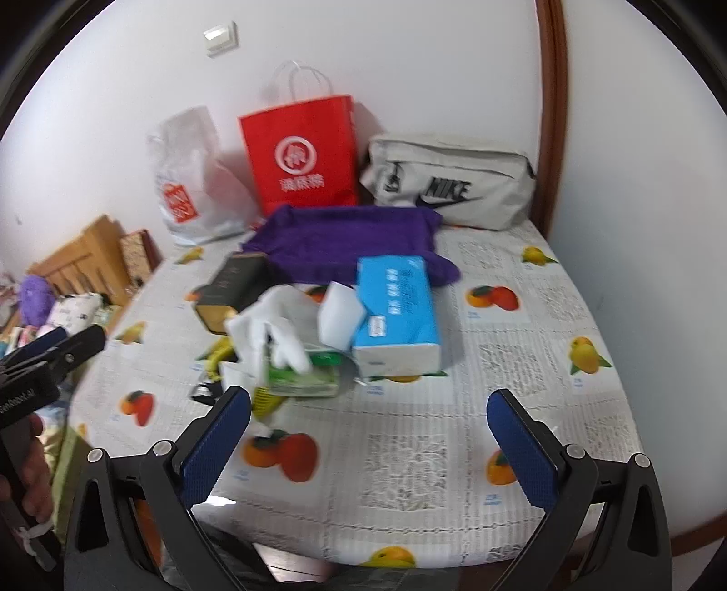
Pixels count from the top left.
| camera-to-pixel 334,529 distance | 7.5 in |
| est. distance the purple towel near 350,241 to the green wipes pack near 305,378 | 12.5 in |
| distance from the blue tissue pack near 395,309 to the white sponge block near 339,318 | 2.4 in |
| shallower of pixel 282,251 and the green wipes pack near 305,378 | the green wipes pack near 305,378 |
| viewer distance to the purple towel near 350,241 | 20.4 in |
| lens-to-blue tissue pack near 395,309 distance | 11.7 in |
